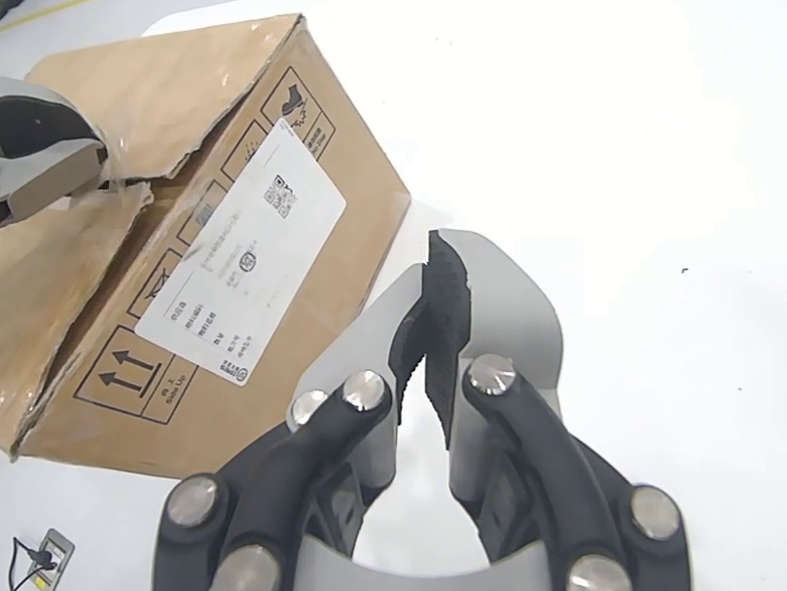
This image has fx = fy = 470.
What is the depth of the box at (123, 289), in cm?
20.6
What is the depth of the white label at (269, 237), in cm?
24.5
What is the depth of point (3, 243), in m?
0.238
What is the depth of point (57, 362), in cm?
18.2
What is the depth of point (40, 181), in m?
0.192
